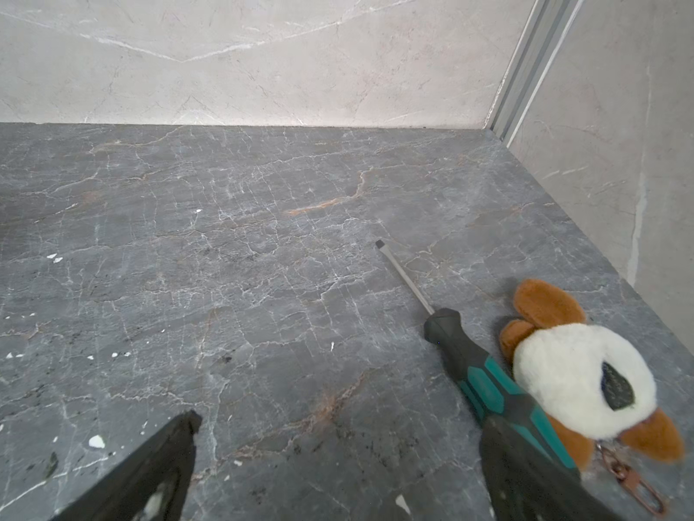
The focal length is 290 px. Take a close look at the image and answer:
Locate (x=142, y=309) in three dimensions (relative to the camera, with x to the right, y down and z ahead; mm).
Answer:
(-144, 32, 205)

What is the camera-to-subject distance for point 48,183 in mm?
284

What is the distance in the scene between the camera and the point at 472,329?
0.711 ft

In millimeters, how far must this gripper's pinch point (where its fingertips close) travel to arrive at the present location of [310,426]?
84

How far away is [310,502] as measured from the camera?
0.477 feet

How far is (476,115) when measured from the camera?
47.0 centimetres

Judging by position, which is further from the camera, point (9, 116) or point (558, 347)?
point (9, 116)

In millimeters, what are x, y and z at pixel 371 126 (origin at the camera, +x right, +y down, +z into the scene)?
(38, -195, 453)

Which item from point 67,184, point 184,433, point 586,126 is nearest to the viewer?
point 184,433

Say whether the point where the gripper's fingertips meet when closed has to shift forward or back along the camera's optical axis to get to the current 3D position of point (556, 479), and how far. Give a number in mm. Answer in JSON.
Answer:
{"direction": "back", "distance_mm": 30}

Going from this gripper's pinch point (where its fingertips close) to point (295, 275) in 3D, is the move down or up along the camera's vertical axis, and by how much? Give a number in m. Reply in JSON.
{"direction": "up", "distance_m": 0.039}

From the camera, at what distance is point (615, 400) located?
0.15m

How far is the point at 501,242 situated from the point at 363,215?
136mm

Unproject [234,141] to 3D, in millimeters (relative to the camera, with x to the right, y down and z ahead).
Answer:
(-139, -137, 360)

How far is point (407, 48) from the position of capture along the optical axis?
0.39 metres

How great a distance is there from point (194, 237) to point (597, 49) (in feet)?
1.56

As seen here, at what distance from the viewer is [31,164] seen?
0.993 feet

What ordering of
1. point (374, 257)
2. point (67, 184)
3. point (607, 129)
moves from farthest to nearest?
1. point (607, 129)
2. point (67, 184)
3. point (374, 257)

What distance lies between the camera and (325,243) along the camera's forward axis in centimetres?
26.1

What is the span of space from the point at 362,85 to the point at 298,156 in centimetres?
15.4

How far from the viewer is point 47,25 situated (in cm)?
31.9

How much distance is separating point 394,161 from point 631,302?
0.863ft

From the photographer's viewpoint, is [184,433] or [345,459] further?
[345,459]

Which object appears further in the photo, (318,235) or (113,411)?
(318,235)

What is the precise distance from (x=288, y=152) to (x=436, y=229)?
19.7 cm

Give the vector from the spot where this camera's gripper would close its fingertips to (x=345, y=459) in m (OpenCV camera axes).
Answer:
(-0.001, 0.050, 0.063)

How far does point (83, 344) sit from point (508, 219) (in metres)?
0.37
